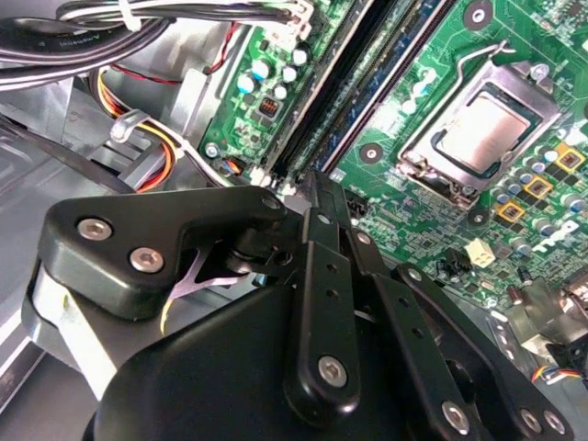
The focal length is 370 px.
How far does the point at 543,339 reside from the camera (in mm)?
217

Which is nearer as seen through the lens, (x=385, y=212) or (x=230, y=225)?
(x=230, y=225)

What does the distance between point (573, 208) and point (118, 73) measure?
25.6 centimetres

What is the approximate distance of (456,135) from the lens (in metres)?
0.177

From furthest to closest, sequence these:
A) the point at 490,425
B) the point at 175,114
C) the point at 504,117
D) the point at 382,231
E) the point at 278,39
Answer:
the point at 382,231
the point at 175,114
the point at 504,117
the point at 278,39
the point at 490,425

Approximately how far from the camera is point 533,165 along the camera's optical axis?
0.181m

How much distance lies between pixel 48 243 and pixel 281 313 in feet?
0.164

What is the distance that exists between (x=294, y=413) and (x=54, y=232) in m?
0.057

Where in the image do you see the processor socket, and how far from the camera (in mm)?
(479, 137), 176 mm

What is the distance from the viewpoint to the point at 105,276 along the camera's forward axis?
0.226 ft

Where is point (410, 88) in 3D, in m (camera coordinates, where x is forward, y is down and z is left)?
(0.172, -0.061, -0.056)

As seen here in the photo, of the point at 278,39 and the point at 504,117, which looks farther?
the point at 504,117

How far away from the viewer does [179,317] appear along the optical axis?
24.7cm

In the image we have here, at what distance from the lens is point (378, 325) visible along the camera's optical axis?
0.091 meters

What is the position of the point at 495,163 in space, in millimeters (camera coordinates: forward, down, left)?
(184, -27, -103)

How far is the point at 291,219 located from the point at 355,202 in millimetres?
87

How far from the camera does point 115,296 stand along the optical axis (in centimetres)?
7.0

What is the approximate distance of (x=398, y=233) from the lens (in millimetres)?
220
